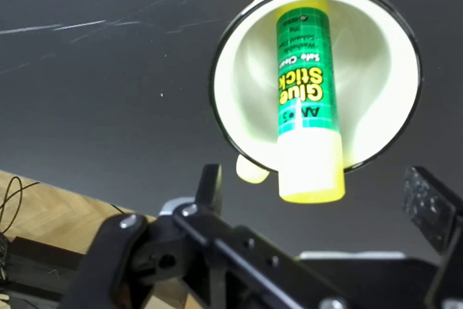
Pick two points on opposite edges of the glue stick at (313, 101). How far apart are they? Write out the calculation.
Actual size ≈ 2.7 cm
Edges: (278, 103), (335, 100)
Size in pixels = sqrt((335 - 278)^2 + (103 - 100)^2) = 57 px
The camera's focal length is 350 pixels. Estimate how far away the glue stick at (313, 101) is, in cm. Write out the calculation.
Depth = focal length * actual size / size in pixels = 350 * 2.7 / 57 = 16.6 cm
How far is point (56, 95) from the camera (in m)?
0.273
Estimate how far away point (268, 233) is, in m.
0.330
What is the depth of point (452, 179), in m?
0.281
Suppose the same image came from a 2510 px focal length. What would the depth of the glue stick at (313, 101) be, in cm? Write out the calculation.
Depth = focal length * actual size / size in pixels = 2510 * 2.7 / 57 = 118.9 cm
